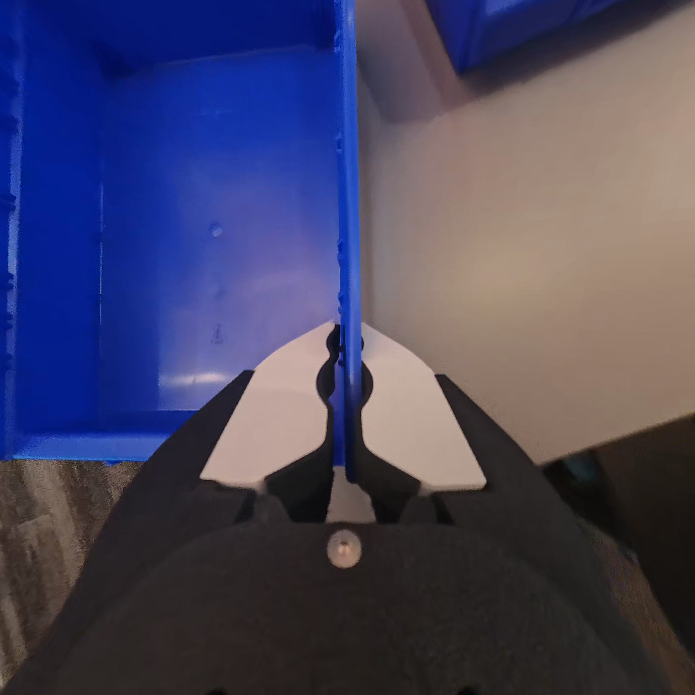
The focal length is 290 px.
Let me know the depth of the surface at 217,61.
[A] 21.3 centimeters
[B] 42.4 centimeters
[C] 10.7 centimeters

A

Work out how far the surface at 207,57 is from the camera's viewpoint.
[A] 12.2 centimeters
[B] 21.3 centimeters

B

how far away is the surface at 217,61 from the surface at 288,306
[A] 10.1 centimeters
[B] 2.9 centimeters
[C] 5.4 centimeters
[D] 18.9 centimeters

D

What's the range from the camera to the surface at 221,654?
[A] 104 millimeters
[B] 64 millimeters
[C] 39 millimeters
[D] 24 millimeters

C

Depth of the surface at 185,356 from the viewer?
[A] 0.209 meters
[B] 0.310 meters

A

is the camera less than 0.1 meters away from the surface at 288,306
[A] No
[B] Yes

A

